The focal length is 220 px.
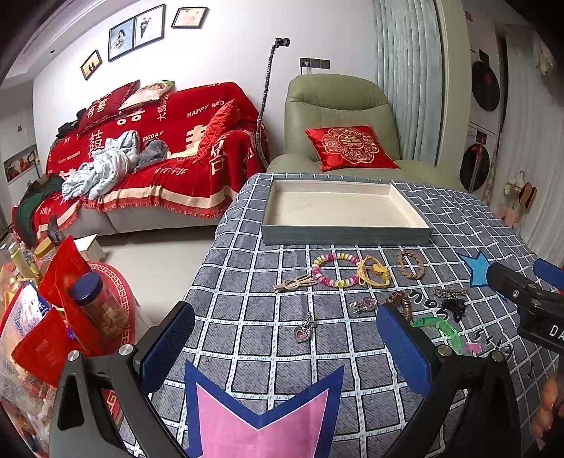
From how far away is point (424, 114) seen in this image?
96.8cm

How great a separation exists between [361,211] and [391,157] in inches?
44.40

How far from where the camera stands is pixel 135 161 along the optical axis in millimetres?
1120

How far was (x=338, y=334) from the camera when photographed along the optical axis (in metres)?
0.208

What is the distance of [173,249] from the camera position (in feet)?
3.980

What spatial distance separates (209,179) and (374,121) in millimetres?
1096

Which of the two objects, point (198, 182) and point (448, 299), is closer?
point (448, 299)

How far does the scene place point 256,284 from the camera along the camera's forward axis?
275 millimetres

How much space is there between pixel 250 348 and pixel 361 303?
0.435 feet

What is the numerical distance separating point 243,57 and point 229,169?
4.024 feet

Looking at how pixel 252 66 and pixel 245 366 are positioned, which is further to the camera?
pixel 252 66

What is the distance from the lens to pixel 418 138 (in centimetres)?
110.4

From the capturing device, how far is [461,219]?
394 mm

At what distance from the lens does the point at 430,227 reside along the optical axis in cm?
30.6

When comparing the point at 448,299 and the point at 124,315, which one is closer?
the point at 448,299

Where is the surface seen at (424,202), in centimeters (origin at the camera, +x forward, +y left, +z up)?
(46.4, -35.4, 9.7)

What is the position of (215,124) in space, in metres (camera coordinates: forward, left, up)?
(1.010, 0.374, 0.630)

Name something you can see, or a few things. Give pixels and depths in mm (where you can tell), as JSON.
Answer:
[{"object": "heart pendant", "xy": [303, 331], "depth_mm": 213}, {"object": "green armchair", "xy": [338, 120], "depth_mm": 1189}, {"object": "red-covered sofa", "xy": [176, 130], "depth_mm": 1323}, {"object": "shallow grey tray", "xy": [345, 235], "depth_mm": 320}, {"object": "pastel bead bracelet", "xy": [335, 270]}, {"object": "yellow cord bracelet", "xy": [376, 272]}]
